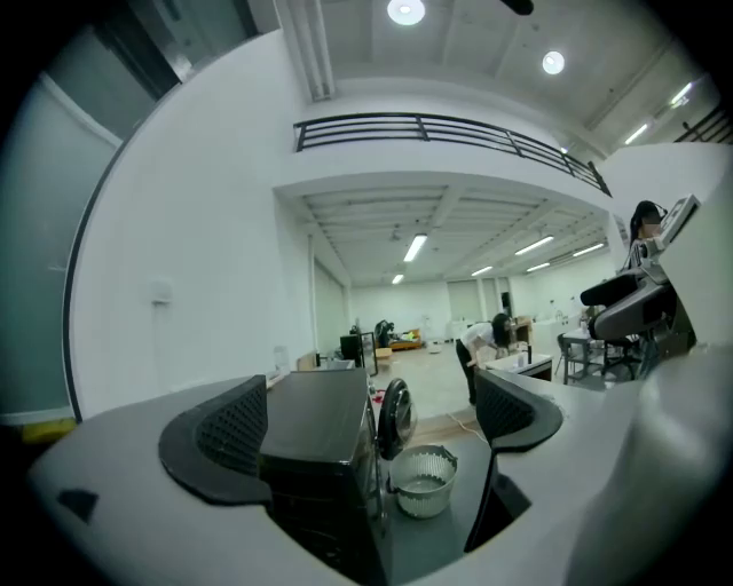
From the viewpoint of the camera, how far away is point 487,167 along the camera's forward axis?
57.52 inches

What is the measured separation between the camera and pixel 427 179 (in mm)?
1555

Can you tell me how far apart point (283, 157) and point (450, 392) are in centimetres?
399.1

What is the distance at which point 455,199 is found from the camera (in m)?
1.982

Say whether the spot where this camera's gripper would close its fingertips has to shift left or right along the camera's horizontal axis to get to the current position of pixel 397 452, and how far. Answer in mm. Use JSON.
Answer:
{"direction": "right", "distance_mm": 136}

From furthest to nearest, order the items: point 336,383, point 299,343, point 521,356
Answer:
point 299,343 → point 521,356 → point 336,383

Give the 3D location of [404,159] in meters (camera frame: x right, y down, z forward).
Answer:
(0.333, -1.346, 1.469)

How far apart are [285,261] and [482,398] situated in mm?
2013

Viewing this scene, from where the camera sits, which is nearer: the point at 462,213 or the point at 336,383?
the point at 336,383

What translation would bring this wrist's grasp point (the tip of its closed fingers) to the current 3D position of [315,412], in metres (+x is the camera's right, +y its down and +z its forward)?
(-0.165, 0.282, 0.310)

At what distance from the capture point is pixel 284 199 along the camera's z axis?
1.652 meters

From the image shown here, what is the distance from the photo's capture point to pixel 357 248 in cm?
385.8

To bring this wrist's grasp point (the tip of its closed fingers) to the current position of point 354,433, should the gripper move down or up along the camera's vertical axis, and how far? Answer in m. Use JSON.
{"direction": "down", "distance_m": 0.256}

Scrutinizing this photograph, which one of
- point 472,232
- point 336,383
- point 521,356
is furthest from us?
point 472,232

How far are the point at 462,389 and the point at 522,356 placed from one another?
5.293 feet

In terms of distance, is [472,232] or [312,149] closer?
[312,149]

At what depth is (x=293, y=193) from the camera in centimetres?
159.7

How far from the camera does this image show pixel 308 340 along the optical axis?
223.6cm

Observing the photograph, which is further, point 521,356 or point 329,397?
point 521,356

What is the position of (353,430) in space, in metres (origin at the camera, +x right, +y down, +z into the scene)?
(-0.041, 0.311, 0.332)

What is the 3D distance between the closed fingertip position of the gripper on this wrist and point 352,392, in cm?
53.6

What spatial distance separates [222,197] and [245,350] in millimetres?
1040

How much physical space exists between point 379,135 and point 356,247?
2326 millimetres

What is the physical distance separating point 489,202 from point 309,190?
2648mm

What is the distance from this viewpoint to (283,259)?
5.659ft

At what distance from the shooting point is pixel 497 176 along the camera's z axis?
1.454 meters

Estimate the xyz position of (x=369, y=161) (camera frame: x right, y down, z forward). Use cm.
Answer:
(-2.2, -130.3, 147.1)
